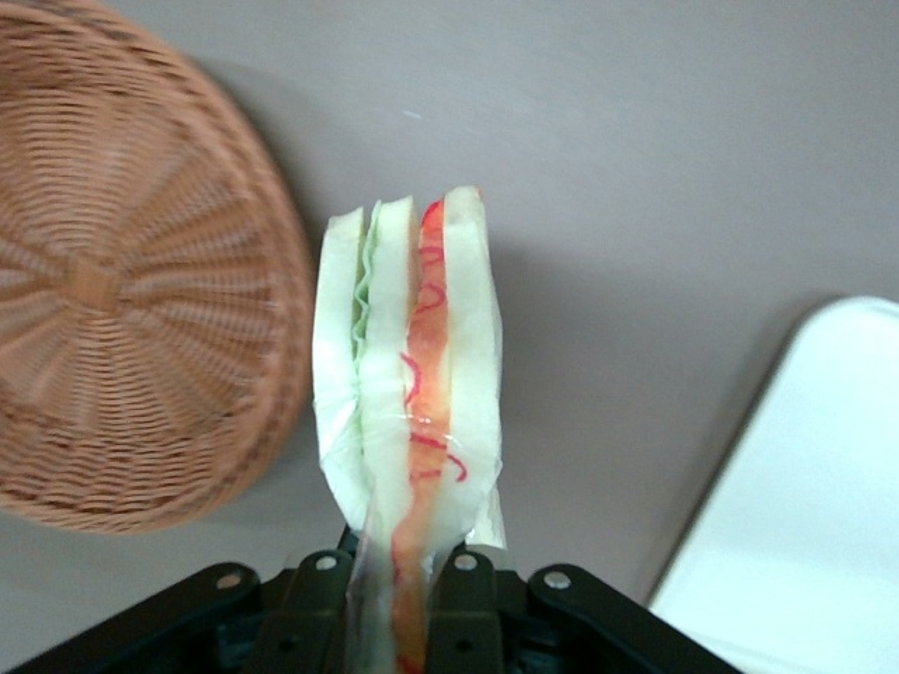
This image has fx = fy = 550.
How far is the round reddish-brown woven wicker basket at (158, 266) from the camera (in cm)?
29.7
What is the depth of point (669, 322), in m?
0.32
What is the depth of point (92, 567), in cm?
40.8
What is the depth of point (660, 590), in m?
0.36
